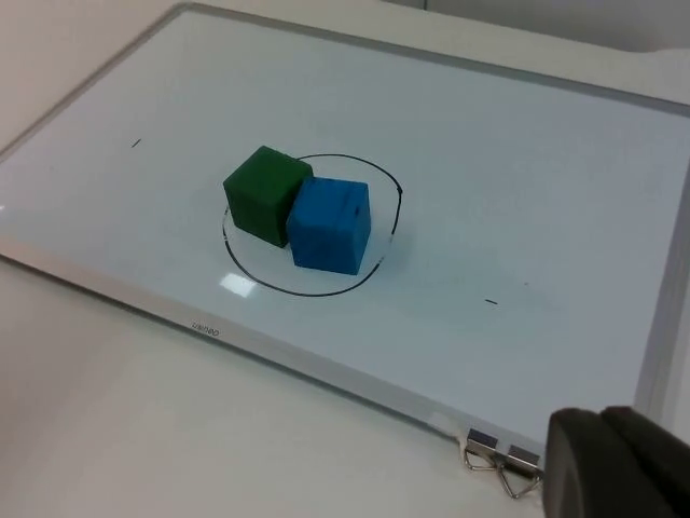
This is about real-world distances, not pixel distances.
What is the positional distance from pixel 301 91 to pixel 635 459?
0.60 metres

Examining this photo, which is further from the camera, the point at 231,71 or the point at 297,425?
the point at 231,71

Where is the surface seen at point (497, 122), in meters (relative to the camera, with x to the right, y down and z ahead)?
(0.140, -0.141, 0.600)

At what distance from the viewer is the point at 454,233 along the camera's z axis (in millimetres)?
514

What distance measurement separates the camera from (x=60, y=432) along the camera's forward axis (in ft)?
1.40

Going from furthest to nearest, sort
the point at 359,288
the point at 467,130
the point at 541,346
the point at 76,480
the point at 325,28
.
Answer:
the point at 325,28, the point at 467,130, the point at 359,288, the point at 541,346, the point at 76,480

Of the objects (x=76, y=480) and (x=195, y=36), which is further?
(x=195, y=36)

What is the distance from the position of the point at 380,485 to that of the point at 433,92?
39.4cm

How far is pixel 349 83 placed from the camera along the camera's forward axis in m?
0.65

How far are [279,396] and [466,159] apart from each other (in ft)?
0.89

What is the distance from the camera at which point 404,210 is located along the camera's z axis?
1.748 feet

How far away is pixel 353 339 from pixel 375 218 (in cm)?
11.9

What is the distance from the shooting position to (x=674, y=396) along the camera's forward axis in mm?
417

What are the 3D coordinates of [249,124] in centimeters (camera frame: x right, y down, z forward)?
(-8.8, -14.4, 62.0)

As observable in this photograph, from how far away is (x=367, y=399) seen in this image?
0.43 m

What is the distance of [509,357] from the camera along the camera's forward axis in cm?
43.7

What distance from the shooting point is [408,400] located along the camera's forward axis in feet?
1.38

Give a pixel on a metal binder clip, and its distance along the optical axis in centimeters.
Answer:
(506, 465), 39.3 centimeters
